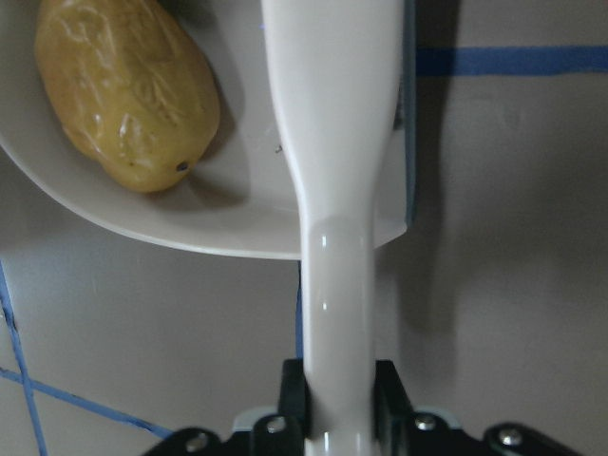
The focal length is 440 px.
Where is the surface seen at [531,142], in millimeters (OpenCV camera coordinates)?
(82, -31, 161)

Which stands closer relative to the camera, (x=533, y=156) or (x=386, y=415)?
(x=386, y=415)

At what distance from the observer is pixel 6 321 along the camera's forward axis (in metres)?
0.332

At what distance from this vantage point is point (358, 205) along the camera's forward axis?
0.137 metres

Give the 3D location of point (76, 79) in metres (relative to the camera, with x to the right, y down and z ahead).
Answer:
(-0.089, -0.056, 0.167)

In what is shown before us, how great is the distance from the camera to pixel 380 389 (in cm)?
13.7

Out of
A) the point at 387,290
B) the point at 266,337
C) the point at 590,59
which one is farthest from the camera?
the point at 266,337

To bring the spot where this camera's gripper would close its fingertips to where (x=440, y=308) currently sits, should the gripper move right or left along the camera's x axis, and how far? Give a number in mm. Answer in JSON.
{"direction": "right", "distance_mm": 48}

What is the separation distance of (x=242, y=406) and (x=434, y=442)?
18.4cm

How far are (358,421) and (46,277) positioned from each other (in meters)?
0.251

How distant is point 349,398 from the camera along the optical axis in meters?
0.139

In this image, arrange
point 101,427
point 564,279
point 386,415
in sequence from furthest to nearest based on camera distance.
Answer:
1. point 101,427
2. point 564,279
3. point 386,415

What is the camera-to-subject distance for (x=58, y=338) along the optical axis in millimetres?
313

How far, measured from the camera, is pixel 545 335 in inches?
7.21

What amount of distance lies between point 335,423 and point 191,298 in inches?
5.44

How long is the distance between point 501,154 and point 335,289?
0.279 ft

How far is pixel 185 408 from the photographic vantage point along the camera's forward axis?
285 mm

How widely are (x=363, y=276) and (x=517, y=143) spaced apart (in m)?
0.080

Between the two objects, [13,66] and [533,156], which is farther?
[13,66]

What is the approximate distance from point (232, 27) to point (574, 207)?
155 millimetres

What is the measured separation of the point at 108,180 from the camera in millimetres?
192

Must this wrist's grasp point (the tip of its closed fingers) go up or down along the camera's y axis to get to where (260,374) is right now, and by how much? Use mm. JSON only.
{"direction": "down", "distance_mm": 25}

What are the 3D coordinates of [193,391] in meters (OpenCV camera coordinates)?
(-0.073, 0.105, 0.277)

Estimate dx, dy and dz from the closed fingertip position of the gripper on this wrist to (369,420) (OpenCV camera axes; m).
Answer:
(0.008, 0.002, -0.019)

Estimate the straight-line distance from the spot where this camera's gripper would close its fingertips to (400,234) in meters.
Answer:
0.071

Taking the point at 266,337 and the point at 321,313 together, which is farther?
the point at 266,337

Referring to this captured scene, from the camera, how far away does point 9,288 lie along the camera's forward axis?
31.7 cm
